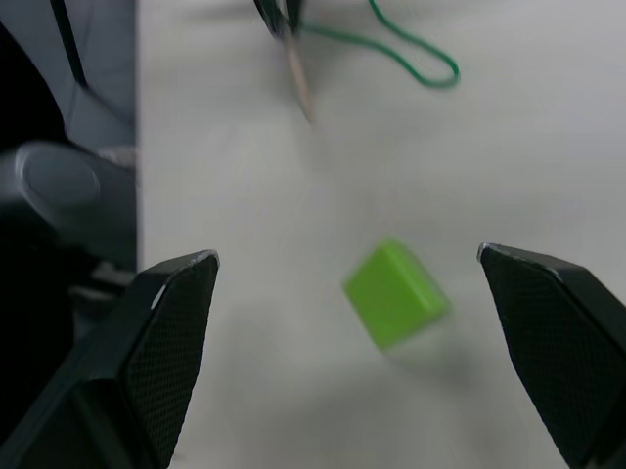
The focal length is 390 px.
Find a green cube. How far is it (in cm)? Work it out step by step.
Location: (392, 292)
Edge pixels: (369, 256), (416, 329)
Size in pixels = √((416 − 369)² + (329 − 256)²) = 87 px
Real size ≈ 3.1 cm
Distance = focal length × real size / size in pixels = 390 × 3.1 / 87 = 13.9 cm
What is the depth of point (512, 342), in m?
0.09
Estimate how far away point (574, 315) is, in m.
0.07
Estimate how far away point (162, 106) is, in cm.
20.3
